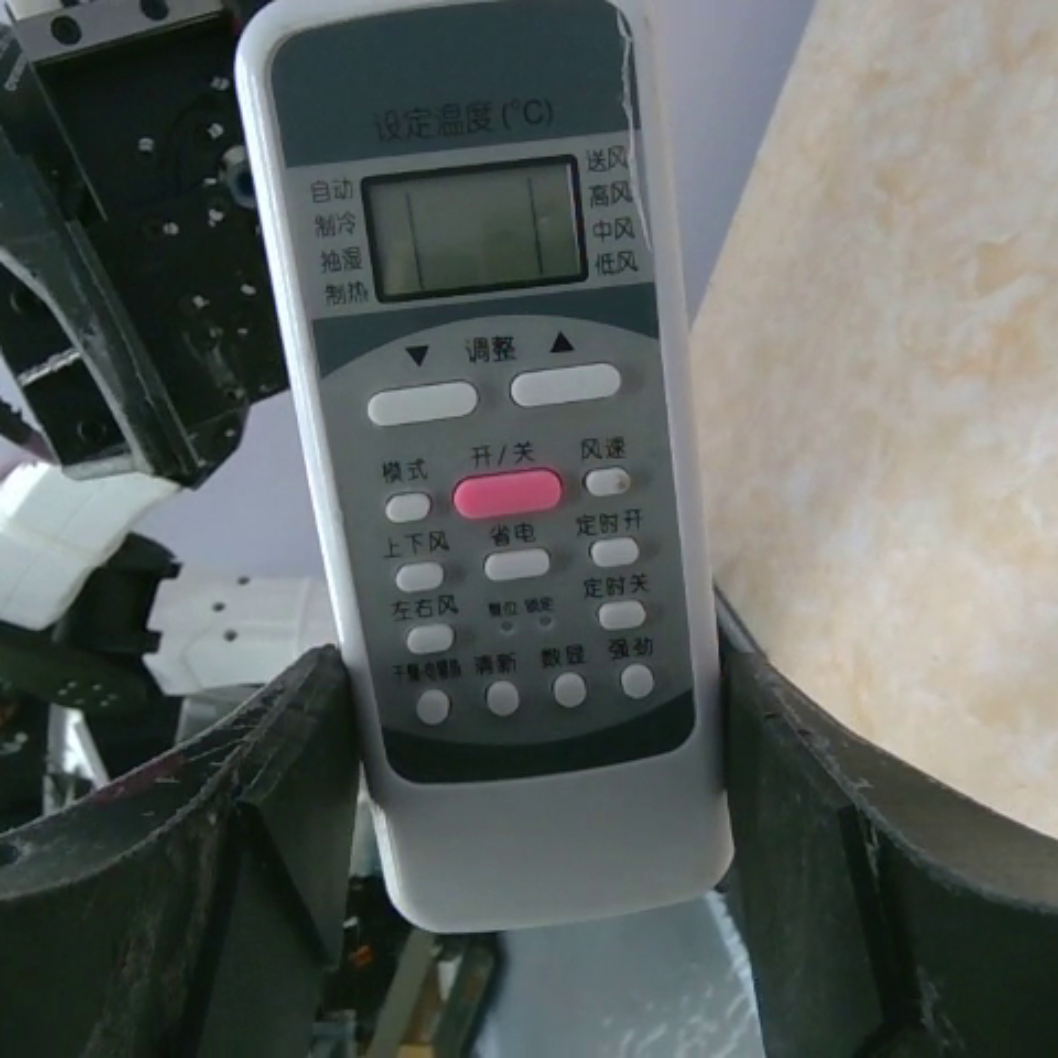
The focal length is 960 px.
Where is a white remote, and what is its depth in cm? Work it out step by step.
Pixel: (455, 133)
Opposite edges: (309, 478), (691, 421)
Span in pixels = sqrt((691 - 309)**2 + (478 - 421)**2) = 386 px
Real span ~ 5.0 cm
Depth = focal length * real span / span in pixels = 960 * 5.0 / 386 = 12.4 cm
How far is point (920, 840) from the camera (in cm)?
7.6
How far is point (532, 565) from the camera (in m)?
0.126
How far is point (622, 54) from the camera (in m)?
0.113
